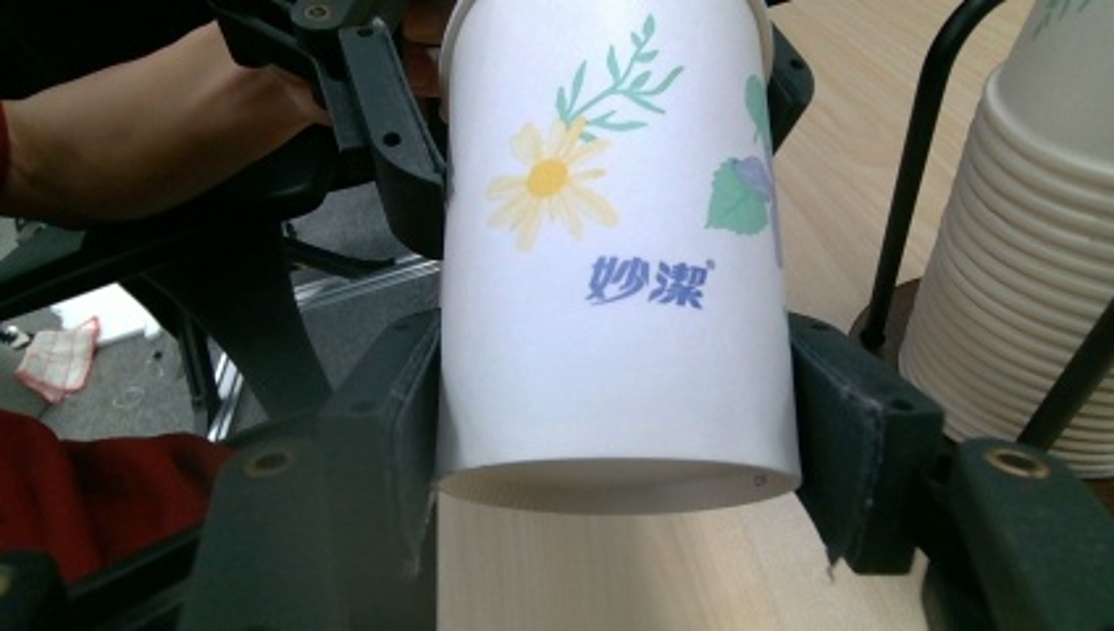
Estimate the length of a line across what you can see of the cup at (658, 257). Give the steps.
Actual span ≈ 4.5 cm
Edges: (445, 257), (779, 257)
Apparent span = 779 - 445 = 334 px
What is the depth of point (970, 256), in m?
0.147
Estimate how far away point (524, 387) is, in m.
0.064
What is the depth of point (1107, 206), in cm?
11.3
